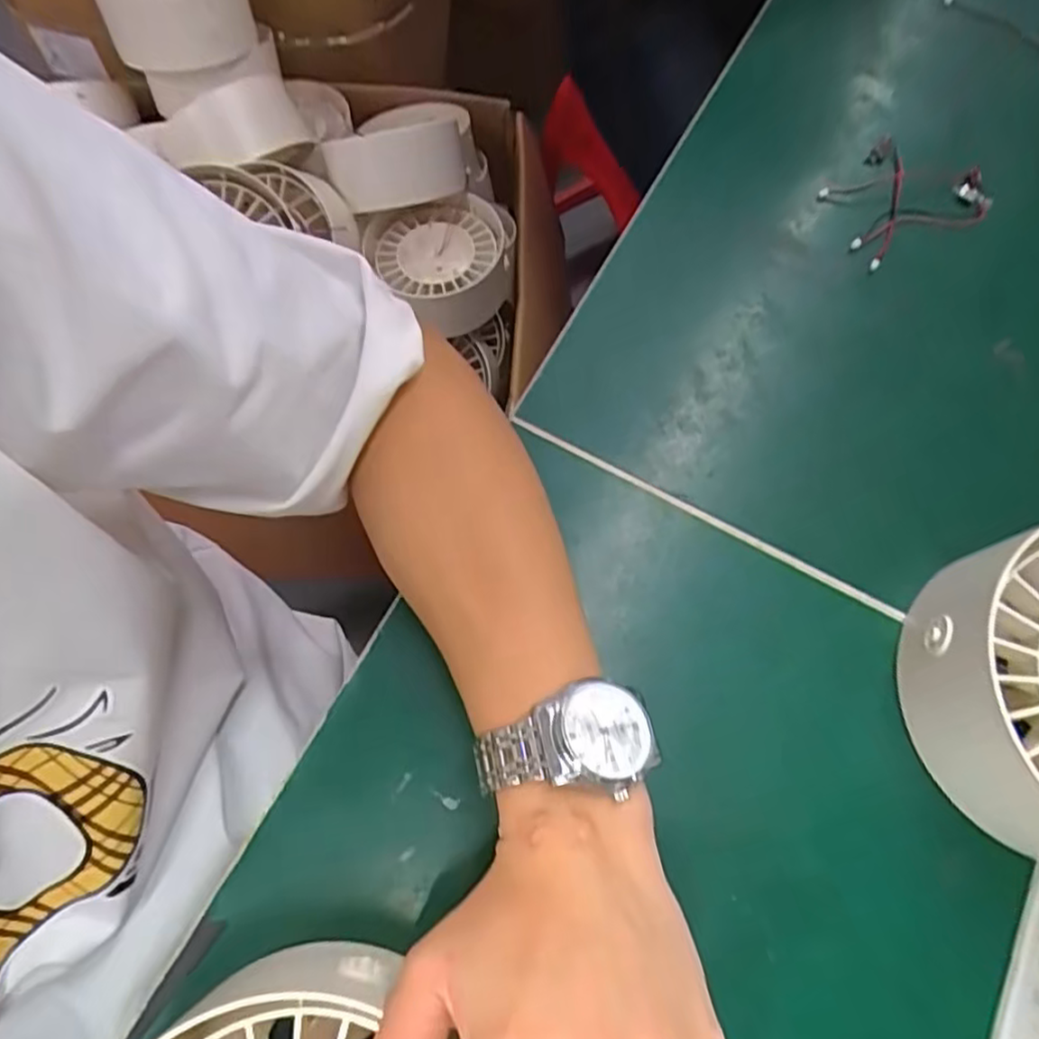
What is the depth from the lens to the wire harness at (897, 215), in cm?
41.5
